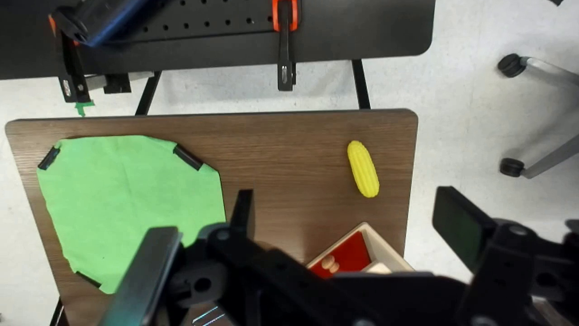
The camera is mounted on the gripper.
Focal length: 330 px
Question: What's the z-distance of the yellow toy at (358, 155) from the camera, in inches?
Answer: 19.0 in

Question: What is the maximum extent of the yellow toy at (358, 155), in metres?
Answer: 0.093 m

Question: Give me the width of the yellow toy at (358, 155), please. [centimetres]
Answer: 3.2 cm

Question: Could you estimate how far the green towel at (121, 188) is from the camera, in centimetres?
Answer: 53.3 cm

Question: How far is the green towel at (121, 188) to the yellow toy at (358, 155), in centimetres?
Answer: 37.8 cm

